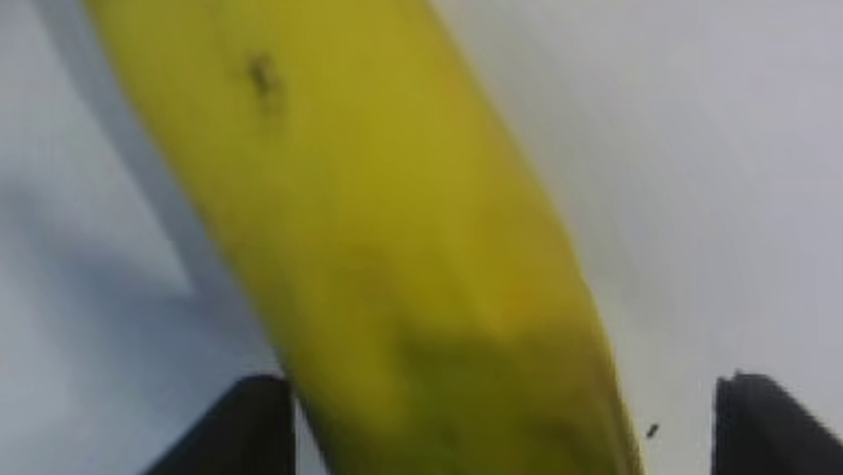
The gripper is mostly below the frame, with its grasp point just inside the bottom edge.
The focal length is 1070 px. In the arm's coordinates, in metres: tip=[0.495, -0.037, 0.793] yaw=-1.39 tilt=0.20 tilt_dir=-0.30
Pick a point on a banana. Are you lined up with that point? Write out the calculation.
Banana: pixel (377, 211)
Spot straight below the gripper: (506, 454)
Offset right in the image: about -0.015 m
Offset up in the image: about 0.030 m
Image right, in the arm's axes = (cos(yaw), sin(yaw)) = (cos(-1.39), sin(-1.39)) = (0.180, -0.984)
Image up, in the arm's axes = (-sin(yaw), cos(yaw)) = (0.984, 0.180)
Move = offset right * image right + offset up * image up = -0.015 * (0.180, -0.984) + 0.030 * (0.984, 0.180) = (0.027, 0.020) m
New position = tip + move = (0.495, -0.037) + (0.027, 0.020) = (0.522, -0.017) m
Distance to move = sqrt(0.027^2 + 0.020^2) = 0.034 m
Lined up (within 0.02 m)? 0.034 >= 0.02, so no
